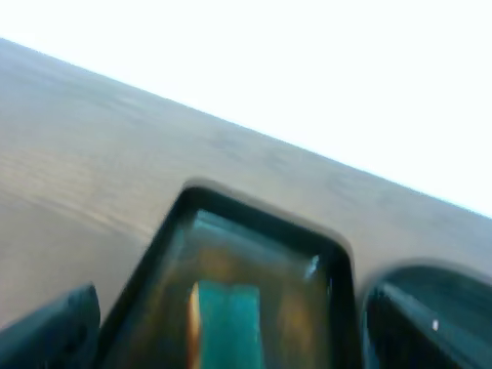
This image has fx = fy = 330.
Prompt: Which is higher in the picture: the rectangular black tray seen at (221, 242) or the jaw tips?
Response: The rectangular black tray seen at (221, 242).

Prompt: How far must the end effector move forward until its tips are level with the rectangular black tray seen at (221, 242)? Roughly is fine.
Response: About 0.22 m.

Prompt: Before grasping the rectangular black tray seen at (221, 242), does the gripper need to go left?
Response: yep

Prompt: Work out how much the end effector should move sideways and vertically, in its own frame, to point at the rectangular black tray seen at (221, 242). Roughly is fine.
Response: 0.01 m left; 0.13 m down.

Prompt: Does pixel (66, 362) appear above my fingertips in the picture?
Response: Nope.

